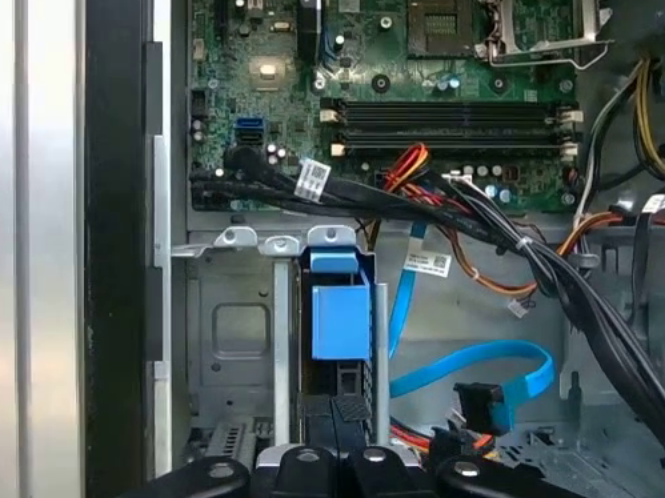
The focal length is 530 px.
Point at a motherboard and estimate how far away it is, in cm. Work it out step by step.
Position in the image: (349, 35)
Edges: (192, 53), (559, 53)
Apparent size = 559 - 192 = 367 px
Real size ≈ 22.5 cm
Distance from the camera = focal length × real size / apparent size = 530 × 22.5 / 367 = 32.5 cm
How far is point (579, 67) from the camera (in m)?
0.32
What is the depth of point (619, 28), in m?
0.30
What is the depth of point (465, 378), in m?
0.35
